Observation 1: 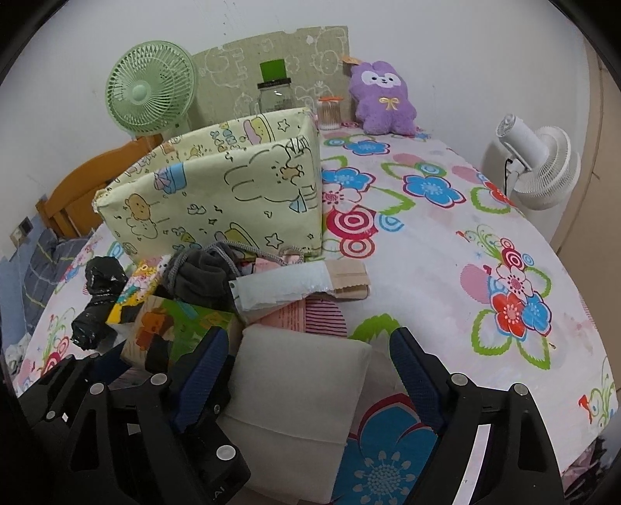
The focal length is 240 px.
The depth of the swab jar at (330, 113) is 46.1 cm.
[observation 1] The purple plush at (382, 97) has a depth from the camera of 38.8 cm.
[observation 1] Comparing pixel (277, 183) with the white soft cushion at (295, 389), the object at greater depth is pixel (277, 183).
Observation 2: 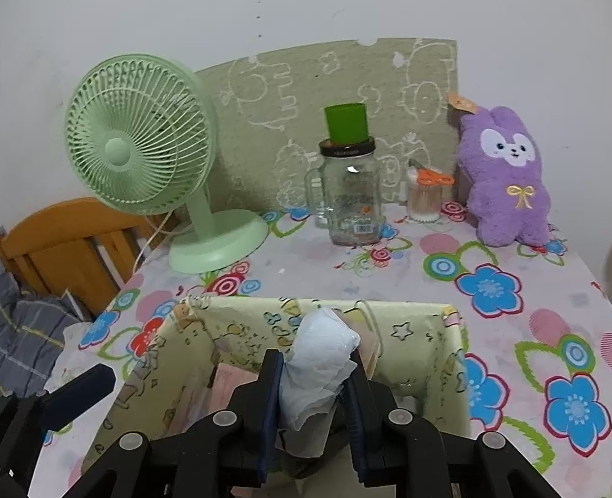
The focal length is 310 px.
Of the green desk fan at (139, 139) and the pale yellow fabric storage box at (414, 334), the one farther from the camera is the green desk fan.
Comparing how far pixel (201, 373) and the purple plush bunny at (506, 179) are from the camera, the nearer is pixel (201, 373).
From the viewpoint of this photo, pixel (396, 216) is 47.2 cm away.
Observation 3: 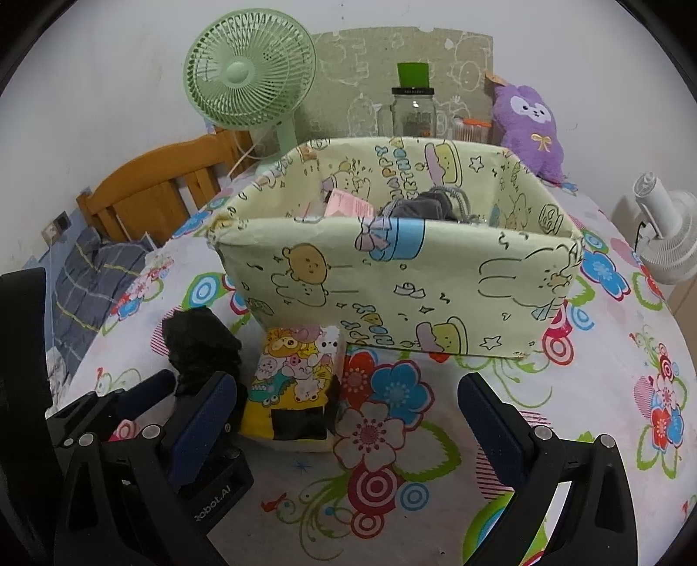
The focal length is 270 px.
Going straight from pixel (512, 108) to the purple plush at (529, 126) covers 4.9 cm.
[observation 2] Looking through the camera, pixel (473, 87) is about 38.8 cm away.
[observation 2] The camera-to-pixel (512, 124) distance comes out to 36.2 cm.
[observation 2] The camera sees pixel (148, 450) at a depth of 5.8 cm.
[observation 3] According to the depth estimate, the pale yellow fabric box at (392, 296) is 13.1 cm from the camera.
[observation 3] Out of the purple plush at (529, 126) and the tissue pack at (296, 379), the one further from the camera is the purple plush.
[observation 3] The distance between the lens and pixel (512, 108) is 32.3 cm.
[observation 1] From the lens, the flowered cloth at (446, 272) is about 16.5 cm away.
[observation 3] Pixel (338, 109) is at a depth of 47.2 cm.
